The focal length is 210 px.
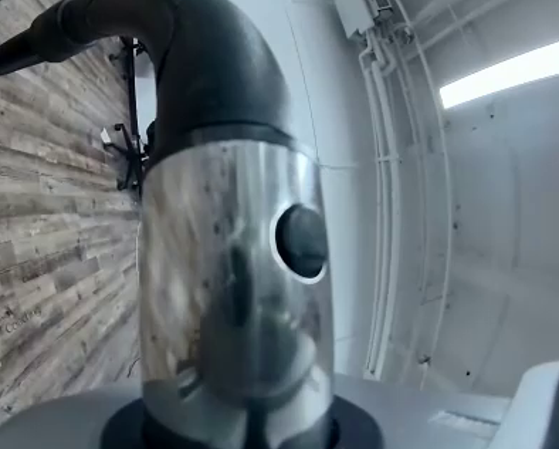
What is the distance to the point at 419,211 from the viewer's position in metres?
2.772

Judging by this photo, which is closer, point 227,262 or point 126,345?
point 227,262

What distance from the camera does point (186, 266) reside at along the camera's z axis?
0.186ft

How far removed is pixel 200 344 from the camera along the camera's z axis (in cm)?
5.1

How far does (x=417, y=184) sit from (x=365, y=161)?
73.9 centimetres

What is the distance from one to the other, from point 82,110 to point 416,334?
453.5cm

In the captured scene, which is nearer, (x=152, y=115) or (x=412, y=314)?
(x=152, y=115)

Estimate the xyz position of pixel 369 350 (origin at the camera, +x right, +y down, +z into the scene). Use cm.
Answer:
(135.6, 171.6, 274.3)

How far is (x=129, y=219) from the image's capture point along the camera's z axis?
1753mm

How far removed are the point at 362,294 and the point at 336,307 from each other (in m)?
0.447

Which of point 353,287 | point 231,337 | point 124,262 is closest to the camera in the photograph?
point 231,337

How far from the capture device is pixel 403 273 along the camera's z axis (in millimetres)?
2874

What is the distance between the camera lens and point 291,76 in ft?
8.371

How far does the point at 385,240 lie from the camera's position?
2553 millimetres

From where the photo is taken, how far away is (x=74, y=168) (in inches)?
36.99

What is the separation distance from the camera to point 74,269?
81.9cm

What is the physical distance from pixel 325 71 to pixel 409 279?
2.997m

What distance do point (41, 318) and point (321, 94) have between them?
3.377 meters

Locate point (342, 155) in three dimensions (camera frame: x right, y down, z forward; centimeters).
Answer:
(82.2, -88.6, 281.1)

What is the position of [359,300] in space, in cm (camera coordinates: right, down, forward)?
(121.8, 108.4, 307.8)

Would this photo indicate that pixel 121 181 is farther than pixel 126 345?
Yes

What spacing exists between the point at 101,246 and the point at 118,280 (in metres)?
0.337

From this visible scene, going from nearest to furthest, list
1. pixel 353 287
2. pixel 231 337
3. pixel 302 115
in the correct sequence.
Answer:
pixel 231 337 → pixel 302 115 → pixel 353 287
